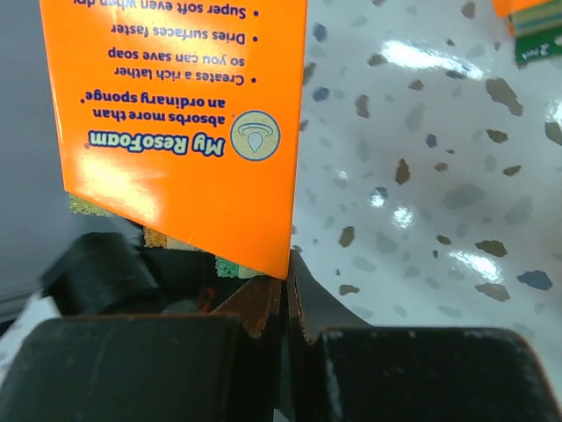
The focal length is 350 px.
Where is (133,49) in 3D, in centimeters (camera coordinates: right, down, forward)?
(-4.0, -4.3, 8.8)

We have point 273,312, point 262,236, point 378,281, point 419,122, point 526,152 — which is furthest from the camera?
point 378,281

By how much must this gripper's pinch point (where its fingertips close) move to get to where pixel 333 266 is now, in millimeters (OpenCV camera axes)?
(42, 27, 160)

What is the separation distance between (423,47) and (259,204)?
217 millimetres

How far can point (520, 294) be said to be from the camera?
0.760 feet

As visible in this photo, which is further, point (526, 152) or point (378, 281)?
point (378, 281)

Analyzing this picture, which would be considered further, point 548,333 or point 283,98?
point 548,333

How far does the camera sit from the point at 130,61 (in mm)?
89

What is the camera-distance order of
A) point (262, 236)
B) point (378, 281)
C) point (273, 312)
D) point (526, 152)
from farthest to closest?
point (378, 281) > point (526, 152) > point (262, 236) > point (273, 312)

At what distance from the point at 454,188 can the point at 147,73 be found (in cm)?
22.3

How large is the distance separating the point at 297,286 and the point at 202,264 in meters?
0.292

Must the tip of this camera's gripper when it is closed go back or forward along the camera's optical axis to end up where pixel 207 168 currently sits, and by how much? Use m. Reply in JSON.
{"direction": "back", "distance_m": 0.052}

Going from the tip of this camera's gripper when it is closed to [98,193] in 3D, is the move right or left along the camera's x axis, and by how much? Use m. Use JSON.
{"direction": "left", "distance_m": 0.052}

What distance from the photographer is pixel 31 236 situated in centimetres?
54.0

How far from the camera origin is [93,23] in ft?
0.282

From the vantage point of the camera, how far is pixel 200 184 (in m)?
0.098

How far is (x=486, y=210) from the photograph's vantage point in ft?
0.779

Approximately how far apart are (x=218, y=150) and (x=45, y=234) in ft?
1.955

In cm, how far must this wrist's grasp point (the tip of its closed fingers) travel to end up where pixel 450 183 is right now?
16.0

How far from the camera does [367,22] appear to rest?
0.268 meters

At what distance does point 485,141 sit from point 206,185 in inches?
8.32

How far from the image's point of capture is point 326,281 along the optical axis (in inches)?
12.42

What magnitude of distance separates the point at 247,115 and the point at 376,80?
0.684 feet

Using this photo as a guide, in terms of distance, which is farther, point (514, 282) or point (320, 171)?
point (320, 171)

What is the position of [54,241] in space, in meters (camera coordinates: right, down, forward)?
(-0.392, 0.042, 0.573)

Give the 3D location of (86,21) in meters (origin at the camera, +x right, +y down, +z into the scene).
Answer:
(-0.051, -0.049, 0.086)

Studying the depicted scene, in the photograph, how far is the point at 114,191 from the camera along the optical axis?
97mm
